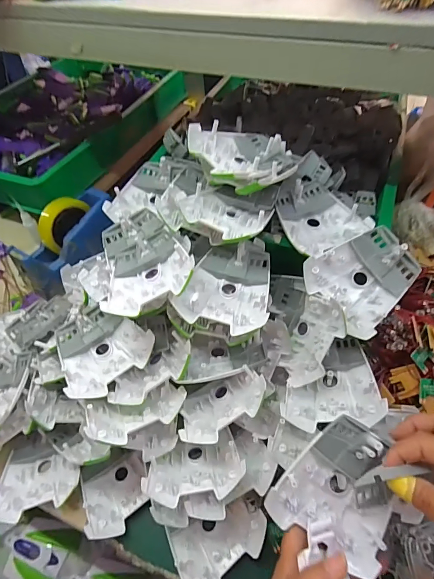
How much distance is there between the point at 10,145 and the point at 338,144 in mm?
666

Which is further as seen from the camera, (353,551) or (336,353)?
(336,353)

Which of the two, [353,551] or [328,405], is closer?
[353,551]

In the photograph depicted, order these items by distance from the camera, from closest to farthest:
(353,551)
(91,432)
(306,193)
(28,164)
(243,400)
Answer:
(353,551), (91,432), (243,400), (306,193), (28,164)

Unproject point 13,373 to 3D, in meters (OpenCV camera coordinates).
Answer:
(-0.266, 0.110, 0.469)

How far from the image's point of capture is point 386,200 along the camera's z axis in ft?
1.487

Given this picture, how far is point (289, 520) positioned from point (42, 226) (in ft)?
1.784

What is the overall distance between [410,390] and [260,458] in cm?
17.5

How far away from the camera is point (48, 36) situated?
0.466 m

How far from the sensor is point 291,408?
370 mm

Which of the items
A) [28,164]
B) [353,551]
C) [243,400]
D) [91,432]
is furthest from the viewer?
[28,164]

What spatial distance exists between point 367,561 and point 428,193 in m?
0.442

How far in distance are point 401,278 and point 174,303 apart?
24.6cm

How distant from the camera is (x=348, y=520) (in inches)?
11.93

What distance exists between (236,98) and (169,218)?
301 millimetres

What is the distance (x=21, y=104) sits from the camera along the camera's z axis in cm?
84.7

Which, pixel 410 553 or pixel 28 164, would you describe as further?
pixel 28 164

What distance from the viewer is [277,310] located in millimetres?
433

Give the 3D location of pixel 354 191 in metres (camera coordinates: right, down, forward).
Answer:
(0.204, -0.145, 0.510)

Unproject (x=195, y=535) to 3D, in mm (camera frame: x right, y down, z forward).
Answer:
(-23, 267, 382)

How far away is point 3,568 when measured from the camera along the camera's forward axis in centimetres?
55.3

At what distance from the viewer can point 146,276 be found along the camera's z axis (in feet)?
1.280

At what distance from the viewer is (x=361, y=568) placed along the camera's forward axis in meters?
0.286
